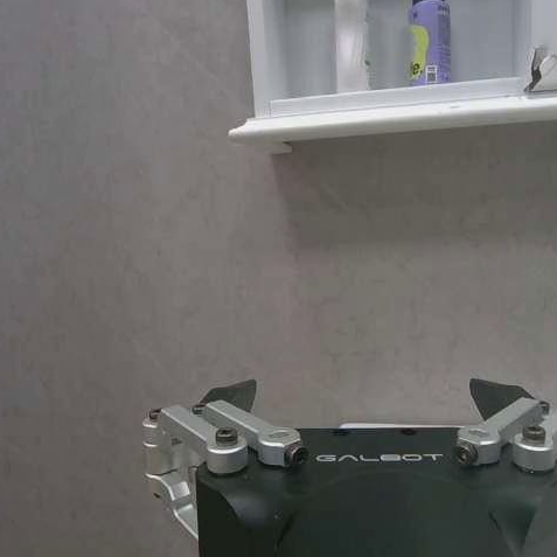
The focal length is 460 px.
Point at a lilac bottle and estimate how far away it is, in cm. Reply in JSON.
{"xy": [423, 14], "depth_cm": 46.7}
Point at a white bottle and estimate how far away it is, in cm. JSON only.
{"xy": [353, 28], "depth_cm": 47.6}
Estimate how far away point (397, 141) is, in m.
0.550
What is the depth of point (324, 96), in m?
0.463
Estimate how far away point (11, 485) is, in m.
0.742
